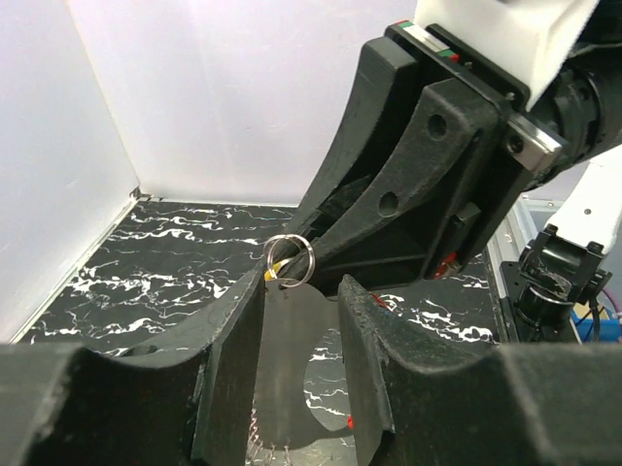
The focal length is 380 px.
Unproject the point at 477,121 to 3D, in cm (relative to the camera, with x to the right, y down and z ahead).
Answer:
(5.2, -3.4, 11.3)

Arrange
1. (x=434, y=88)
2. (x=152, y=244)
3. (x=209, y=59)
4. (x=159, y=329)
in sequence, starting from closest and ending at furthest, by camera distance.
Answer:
(x=434, y=88), (x=159, y=329), (x=209, y=59), (x=152, y=244)

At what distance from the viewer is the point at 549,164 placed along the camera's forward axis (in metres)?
0.118

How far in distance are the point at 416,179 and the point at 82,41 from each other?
2.605 ft

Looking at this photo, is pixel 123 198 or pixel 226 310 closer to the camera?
pixel 226 310

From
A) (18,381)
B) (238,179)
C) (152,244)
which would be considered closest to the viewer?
(18,381)

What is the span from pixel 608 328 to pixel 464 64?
54.3cm

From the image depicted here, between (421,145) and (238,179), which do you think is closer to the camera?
(421,145)

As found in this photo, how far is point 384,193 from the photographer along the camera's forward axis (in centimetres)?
14.3

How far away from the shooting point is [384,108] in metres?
0.139

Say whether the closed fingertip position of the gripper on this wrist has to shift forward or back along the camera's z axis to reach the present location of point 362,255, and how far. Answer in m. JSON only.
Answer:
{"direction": "forward", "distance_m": 0.021}

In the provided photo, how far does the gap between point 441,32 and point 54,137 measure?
0.725m

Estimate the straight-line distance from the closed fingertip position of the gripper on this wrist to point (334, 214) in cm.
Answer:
3.7

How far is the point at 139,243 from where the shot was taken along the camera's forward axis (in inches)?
28.91

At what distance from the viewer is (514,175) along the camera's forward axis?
5.26 inches

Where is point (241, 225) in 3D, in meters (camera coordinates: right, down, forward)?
(-0.122, -0.019, 0.748)

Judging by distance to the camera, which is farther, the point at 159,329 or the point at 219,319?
the point at 159,329

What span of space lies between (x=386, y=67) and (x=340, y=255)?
7.7cm

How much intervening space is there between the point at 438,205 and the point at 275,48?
573mm

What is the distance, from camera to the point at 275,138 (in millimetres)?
740

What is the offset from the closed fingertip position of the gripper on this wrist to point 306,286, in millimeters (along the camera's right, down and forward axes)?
(3, 4, 22)

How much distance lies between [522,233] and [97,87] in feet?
2.756

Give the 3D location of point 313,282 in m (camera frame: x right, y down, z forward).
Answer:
(0.004, 0.021, 0.172)

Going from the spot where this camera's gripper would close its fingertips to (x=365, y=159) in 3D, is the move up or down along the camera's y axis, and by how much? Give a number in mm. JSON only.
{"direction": "up", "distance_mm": 50}

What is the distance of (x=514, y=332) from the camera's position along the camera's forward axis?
507 millimetres

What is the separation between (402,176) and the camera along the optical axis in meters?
0.136

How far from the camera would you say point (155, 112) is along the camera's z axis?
75.8cm
